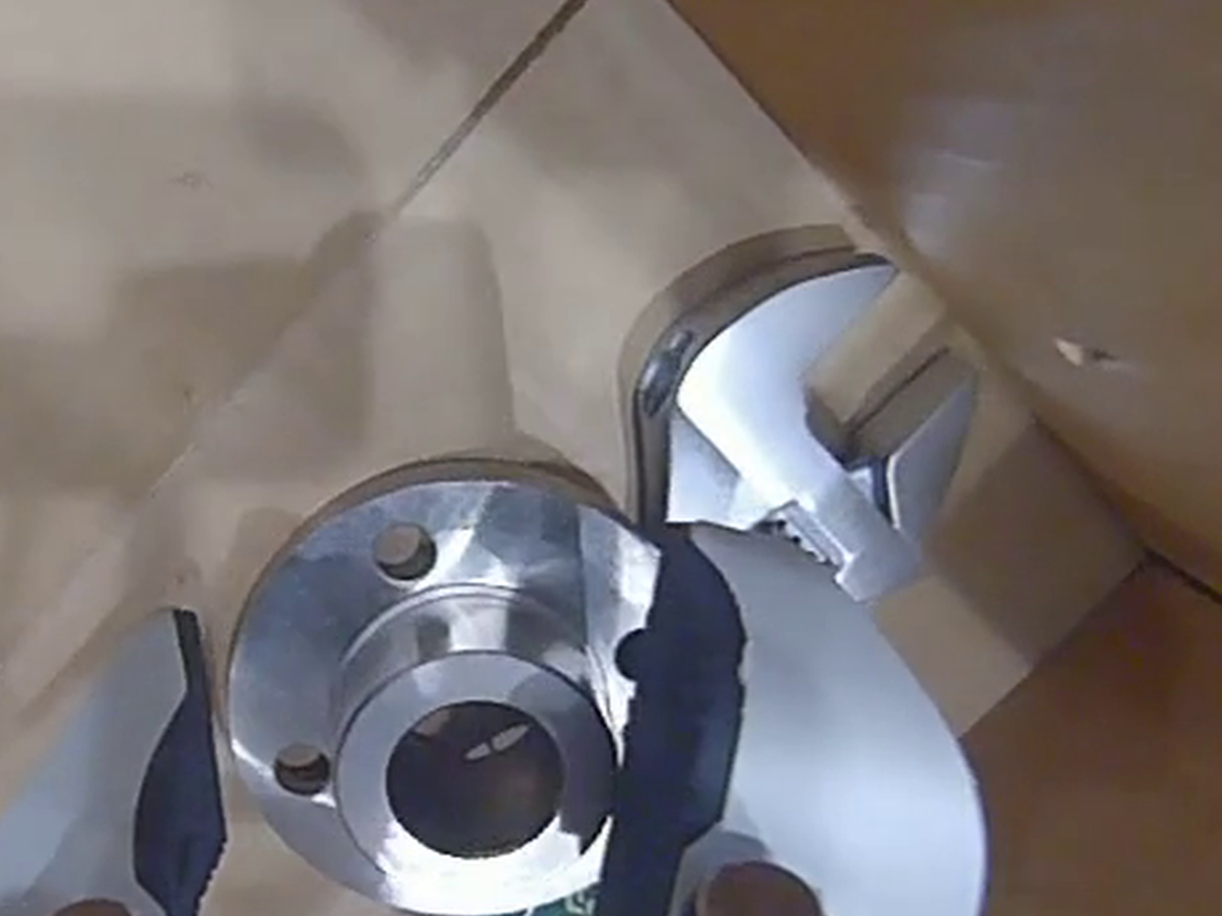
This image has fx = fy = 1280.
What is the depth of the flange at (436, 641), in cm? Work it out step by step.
True size ≈ 5.3 cm
Edges: (388, 907), (471, 456)
Size in pixels = √((471 - 388)² + (907 - 456)²) = 459 px
Depth = focal length × true size / size in pixels = 1280 × 5.3 / 459 = 14.8 cm
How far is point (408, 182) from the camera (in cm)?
13.4
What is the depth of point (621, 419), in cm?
14.9
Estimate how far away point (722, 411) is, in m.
0.14
